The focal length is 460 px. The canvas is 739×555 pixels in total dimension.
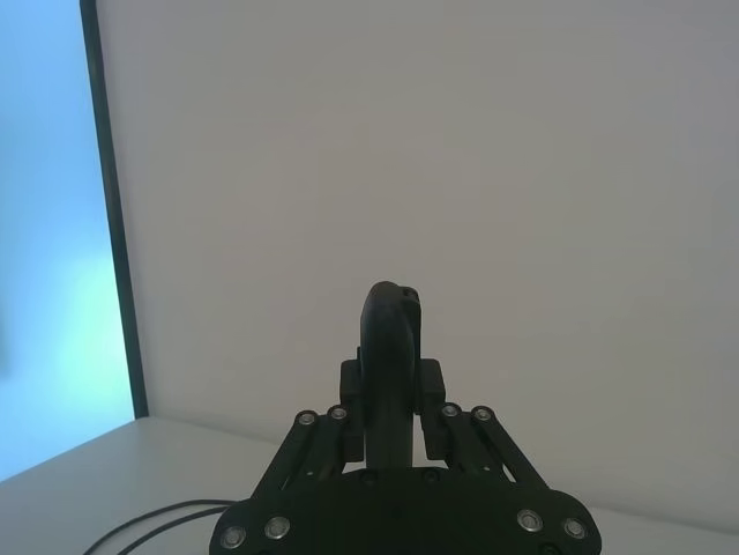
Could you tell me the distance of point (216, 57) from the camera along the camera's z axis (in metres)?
0.63

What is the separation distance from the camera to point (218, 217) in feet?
2.22

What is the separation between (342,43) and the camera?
551 mm

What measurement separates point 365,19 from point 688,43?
336 millimetres

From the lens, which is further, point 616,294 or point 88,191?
point 88,191

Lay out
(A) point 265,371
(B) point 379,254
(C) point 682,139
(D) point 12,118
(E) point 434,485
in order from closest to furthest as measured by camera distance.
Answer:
(E) point 434,485 < (C) point 682,139 < (B) point 379,254 < (A) point 265,371 < (D) point 12,118

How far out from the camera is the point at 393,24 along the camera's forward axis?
523 mm

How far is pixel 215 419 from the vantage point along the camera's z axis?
754mm

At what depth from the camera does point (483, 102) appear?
501 mm

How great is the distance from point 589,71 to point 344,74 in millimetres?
277

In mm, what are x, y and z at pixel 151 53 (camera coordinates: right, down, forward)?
(-328, -333, 669)

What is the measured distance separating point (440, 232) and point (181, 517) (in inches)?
17.70

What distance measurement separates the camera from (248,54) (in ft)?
1.99

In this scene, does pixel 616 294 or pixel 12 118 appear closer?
pixel 616 294

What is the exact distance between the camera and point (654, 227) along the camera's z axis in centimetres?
46.0

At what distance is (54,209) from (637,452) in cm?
99.8

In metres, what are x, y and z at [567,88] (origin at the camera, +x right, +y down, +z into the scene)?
(0.203, -0.196, 0.466)

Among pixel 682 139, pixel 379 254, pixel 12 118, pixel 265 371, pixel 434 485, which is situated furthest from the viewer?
pixel 12 118

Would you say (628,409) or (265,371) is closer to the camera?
(628,409)

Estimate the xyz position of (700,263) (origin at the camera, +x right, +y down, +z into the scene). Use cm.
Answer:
(32.9, -1.5, 45.0)

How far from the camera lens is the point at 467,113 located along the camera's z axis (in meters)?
0.51

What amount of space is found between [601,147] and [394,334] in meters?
0.42

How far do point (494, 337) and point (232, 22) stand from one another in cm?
53.5
